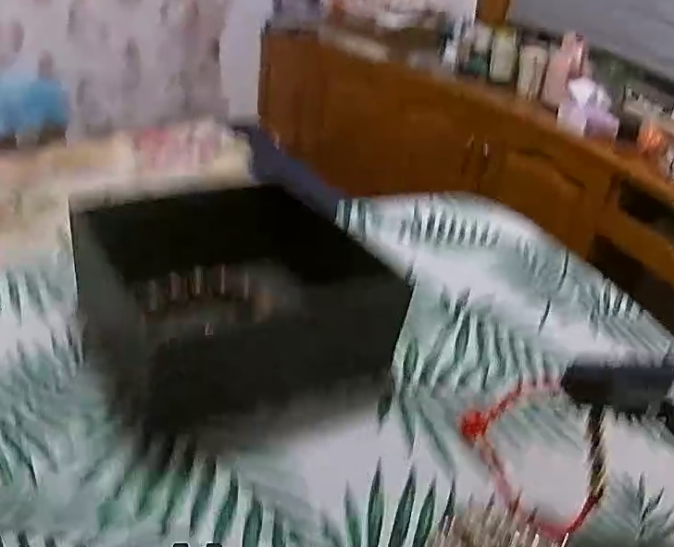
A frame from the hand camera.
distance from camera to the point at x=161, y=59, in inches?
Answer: 78.3 in
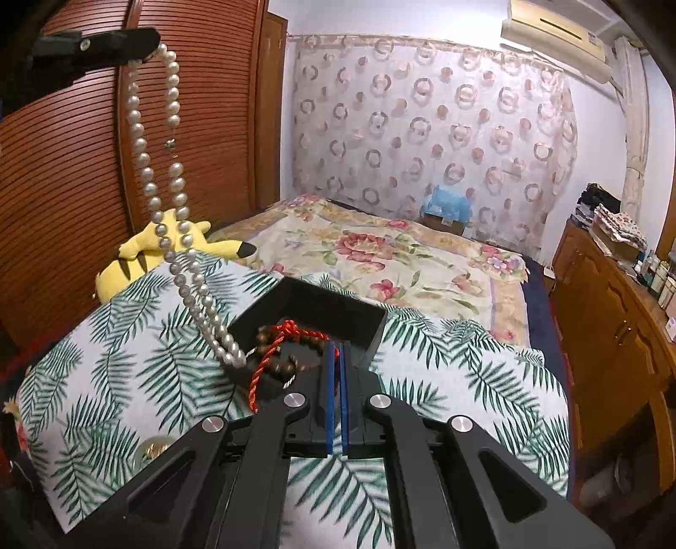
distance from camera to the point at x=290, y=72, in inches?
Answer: 66.8 in
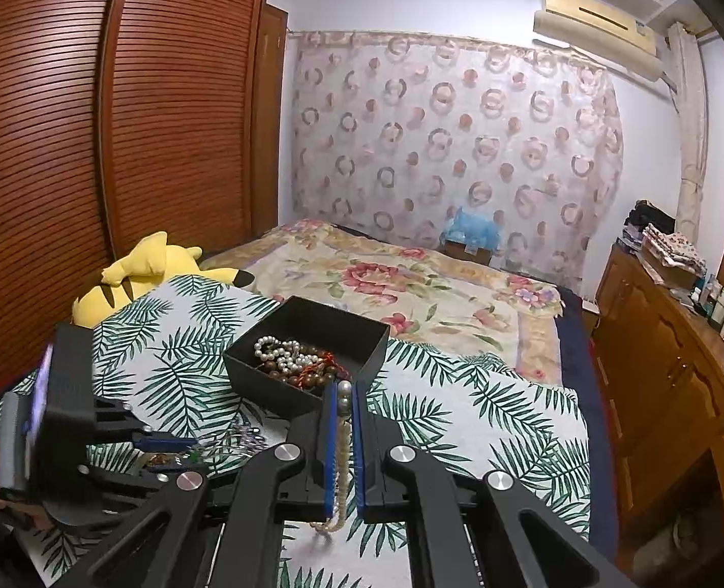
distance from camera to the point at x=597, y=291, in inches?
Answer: 68.4 in
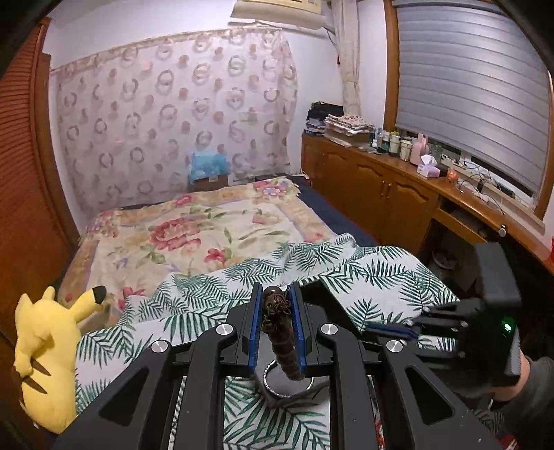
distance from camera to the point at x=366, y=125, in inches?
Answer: 58.1 in
